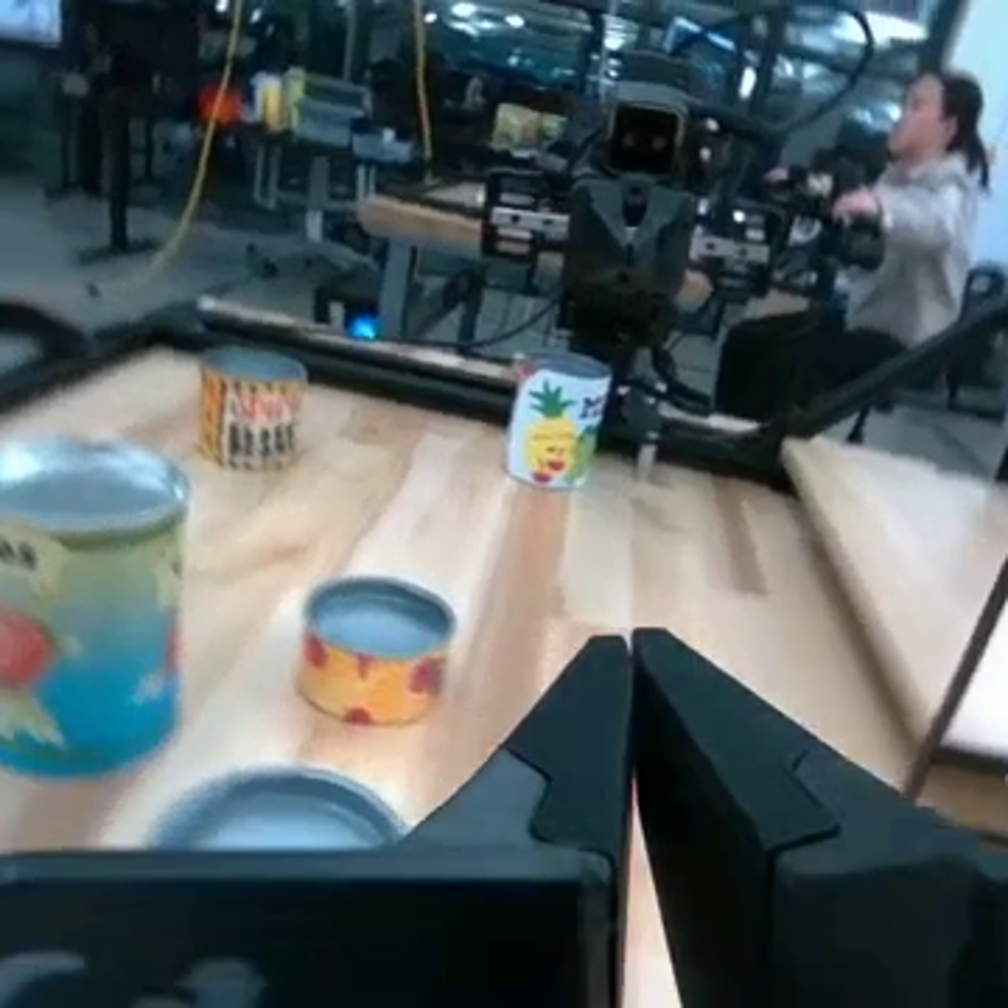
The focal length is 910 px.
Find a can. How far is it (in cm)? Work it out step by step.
Position in the image: (74, 502)
Edges: (74, 441), (74, 774)
Apparent size = 774 − 441 = 333 px
Physical size ≈ 11.6 cm
Distance from the camera = focal length × physical size / apparent size = 910 × 11.6 / 333 = 31.7 cm
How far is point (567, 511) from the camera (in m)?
0.625
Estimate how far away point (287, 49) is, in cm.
376.2
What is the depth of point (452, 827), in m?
0.062
